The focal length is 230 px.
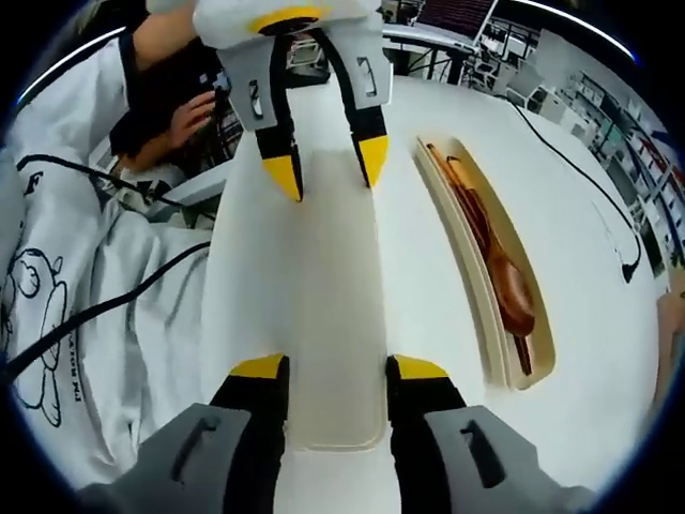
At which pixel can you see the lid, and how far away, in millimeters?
(326, 300), 132 millimeters

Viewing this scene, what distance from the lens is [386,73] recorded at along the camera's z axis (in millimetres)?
96

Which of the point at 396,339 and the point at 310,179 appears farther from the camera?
the point at 310,179

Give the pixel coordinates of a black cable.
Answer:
[587,176]

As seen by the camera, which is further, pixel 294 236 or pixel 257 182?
pixel 257 182

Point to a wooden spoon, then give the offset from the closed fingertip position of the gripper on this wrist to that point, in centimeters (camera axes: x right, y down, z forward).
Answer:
(514, 293), offset (10.3, -3.1, -1.4)

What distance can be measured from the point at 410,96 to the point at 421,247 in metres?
0.308

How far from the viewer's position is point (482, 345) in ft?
0.399

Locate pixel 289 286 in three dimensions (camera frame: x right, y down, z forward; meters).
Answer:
(-0.033, 0.019, 0.144)

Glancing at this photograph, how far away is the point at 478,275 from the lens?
12.9 centimetres

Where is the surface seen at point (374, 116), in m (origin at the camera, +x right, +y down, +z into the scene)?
(0.021, -0.087, 0.120)

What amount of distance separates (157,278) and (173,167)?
39.4 cm

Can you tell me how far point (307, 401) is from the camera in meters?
0.106

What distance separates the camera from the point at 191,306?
0.464 feet

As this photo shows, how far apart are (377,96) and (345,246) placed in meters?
0.098

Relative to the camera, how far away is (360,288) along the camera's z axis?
13.4 cm

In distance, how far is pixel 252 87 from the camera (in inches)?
3.75

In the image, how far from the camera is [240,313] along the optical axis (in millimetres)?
135

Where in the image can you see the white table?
(599, 215)

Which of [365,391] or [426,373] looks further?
[365,391]

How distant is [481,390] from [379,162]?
17.1cm
